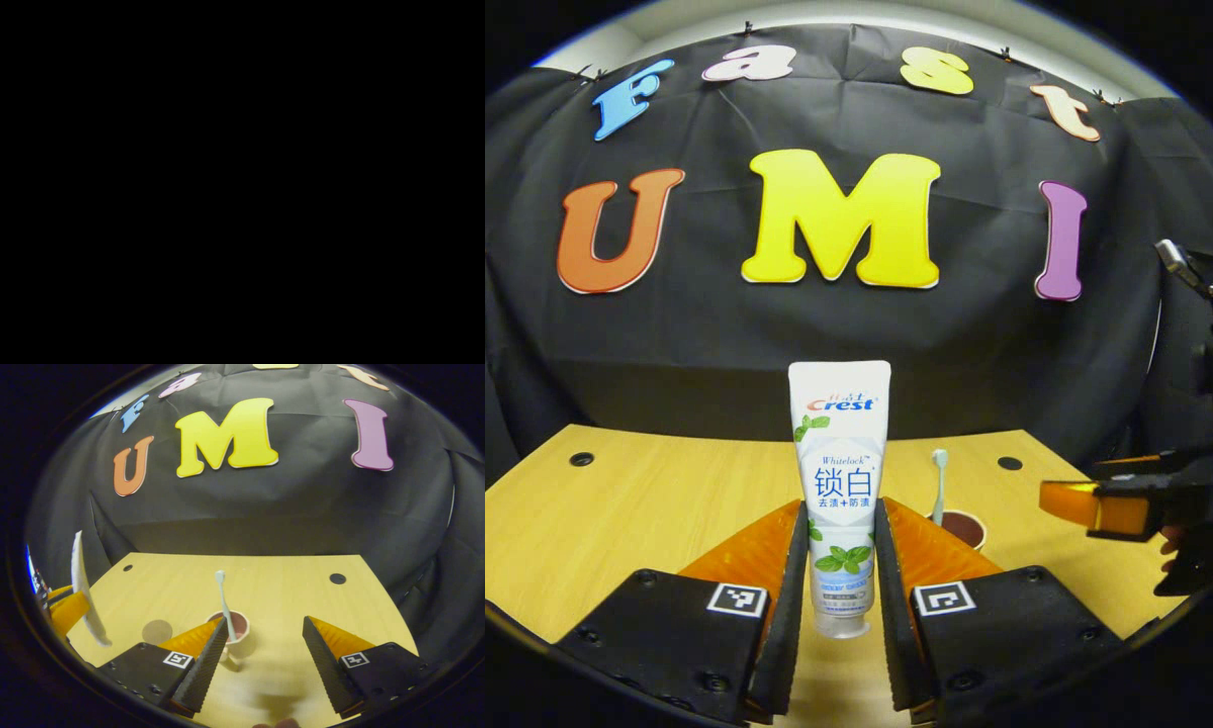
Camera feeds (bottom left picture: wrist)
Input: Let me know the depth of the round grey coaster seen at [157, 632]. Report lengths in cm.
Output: Roughly 30.5cm.
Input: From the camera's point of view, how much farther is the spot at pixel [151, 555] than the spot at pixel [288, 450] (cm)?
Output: That's about 32.0cm.
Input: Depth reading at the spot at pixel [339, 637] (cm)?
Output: The spot at pixel [339, 637] sits about 8.6cm away.
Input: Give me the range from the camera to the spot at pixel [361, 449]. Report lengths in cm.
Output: Somewhere near 29.3cm.
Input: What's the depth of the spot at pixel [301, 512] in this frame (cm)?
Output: Roughly 46.8cm.
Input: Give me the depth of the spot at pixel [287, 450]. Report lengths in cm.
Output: 38.1cm from the camera.
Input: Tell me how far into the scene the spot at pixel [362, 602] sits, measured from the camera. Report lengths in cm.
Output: That's 30.6cm.
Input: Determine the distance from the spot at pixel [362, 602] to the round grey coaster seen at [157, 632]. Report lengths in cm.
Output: It's about 52.9cm.
